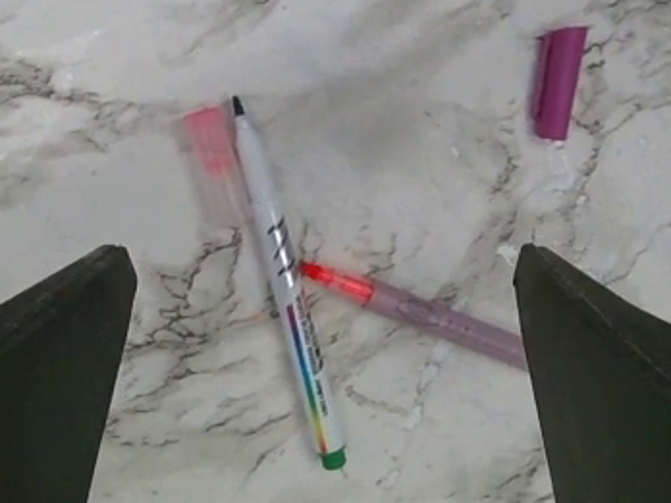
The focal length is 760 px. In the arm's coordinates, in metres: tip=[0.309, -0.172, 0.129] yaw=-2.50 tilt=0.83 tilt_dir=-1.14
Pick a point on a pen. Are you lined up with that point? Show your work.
Pen: pixel (268, 224)
Going straight down, the gripper lands at: (266, 202)
Gap right in the picture ≈ 0.001 m
Gap up in the picture ≈ -0.007 m
Picture right, in the arm's axes = (cos(yaw), sin(yaw)) = (cos(-2.50), sin(-2.50)) = (-0.801, -0.598)
Picture up, in the arm's axes = (-sin(yaw), cos(yaw)) = (0.598, -0.801)
Move = gap right × picture right + gap up × picture up = 0.001 × (-0.801, -0.598) + (-0.007) × (0.598, -0.801) = (-0.005, 0.005) m
Target = tip + move = (0.309, -0.172) + (-0.005, 0.005) = (0.304, -0.167) m
Distance to move = √((-0.005)² + 0.005²) = 0.007 m
Lined up (within 0.02 m)? 0.007 < 0.02, so yes
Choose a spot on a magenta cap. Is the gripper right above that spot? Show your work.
Magenta cap: pixel (560, 52)
Going straight down, the gripper lands at: (266, 202)
Gap right in the picture ≈ 0.106 m
Gap up in the picture ≈ 0.051 m
Picture right, in the arm's axes = (cos(yaw), sin(yaw)) = (cos(-2.50), sin(-2.50)) = (-0.801, -0.598)
Picture up, in the arm's axes = (-sin(yaw), cos(yaw)) = (0.598, -0.801)
Move = gap right × picture right + gap up × picture up = 0.106 × (-0.801, -0.598) + 0.051 × (0.598, -0.801) = (-0.054, -0.104) m
Target = tip + move = (0.309, -0.172) + (-0.054, -0.104) = (0.255, -0.276) m
Distance to move = √((-0.054)² + (-0.104)²) = 0.117 m
Lined up (within 0.02 m)? 0.117 ≥ 0.02, so no
